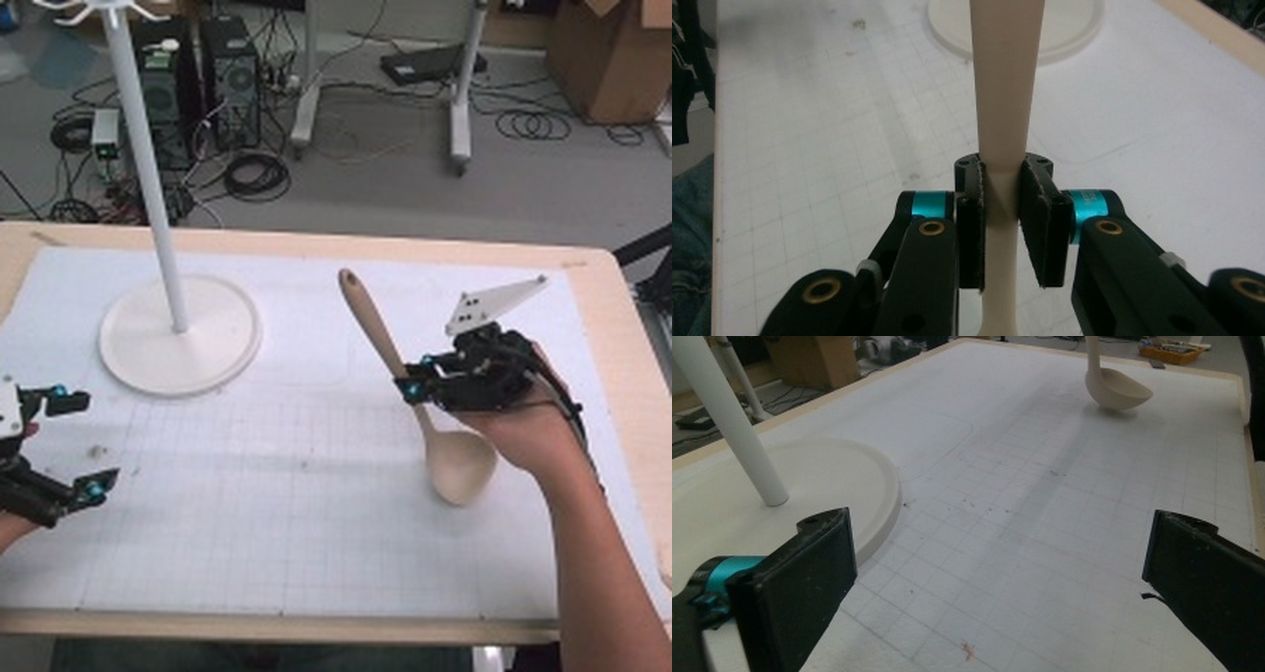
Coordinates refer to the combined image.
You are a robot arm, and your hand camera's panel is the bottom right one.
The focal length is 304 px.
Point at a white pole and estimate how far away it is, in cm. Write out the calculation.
Location: (731, 426)
Edge pixels: (717, 427), (742, 410)
Apparent size = √((742 − 717)² + (427 − 410)²) = 30 px
Physical size ≈ 2.0 cm
Distance from the camera = focal length × physical size / apparent size = 304 × 2.0 / 30 = 20.3 cm
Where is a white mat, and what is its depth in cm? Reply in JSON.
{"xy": [1036, 519], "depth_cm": 25.5}
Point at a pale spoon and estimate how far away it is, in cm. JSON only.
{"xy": [1119, 392], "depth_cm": 39.0}
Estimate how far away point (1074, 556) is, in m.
0.222
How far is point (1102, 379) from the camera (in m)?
0.389
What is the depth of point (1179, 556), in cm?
8.0
